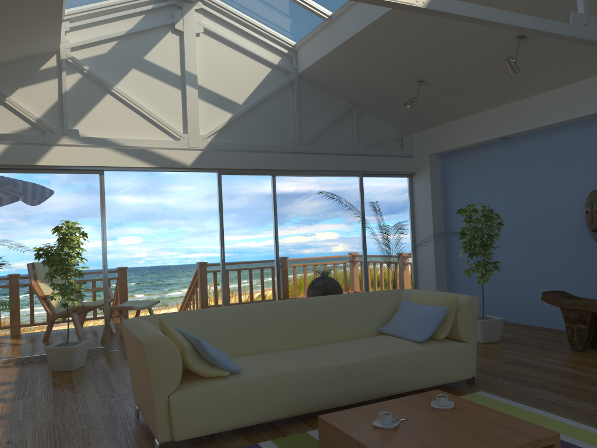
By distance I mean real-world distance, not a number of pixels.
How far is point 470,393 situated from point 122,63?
4.88 m

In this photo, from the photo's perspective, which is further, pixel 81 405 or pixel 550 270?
pixel 550 270

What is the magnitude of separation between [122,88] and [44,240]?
6.13ft

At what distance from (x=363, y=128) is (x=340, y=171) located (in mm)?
750

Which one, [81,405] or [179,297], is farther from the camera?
[179,297]

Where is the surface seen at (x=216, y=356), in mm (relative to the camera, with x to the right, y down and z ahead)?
(-469, 755, 2957)

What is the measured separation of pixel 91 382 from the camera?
14.2 feet

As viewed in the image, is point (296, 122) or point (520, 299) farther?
point (296, 122)

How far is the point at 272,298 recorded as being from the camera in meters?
6.44

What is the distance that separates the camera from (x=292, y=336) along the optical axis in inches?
149

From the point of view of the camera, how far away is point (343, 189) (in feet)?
22.8

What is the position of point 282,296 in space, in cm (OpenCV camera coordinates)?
(-20, 91, 650)

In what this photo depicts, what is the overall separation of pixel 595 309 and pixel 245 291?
12.1ft

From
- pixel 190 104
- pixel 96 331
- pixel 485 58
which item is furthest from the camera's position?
pixel 190 104

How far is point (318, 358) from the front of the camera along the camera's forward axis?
3326 mm

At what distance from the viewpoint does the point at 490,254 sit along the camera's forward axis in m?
5.12

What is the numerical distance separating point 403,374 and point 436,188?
4.24 m

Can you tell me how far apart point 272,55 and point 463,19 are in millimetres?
4239

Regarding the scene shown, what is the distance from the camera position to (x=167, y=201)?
40.8ft

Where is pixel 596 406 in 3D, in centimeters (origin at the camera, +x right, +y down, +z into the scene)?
(185, 113, 321)

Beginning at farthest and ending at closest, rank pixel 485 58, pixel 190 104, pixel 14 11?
pixel 190 104 → pixel 485 58 → pixel 14 11

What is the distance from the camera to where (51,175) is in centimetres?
545

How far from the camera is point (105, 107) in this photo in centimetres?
570
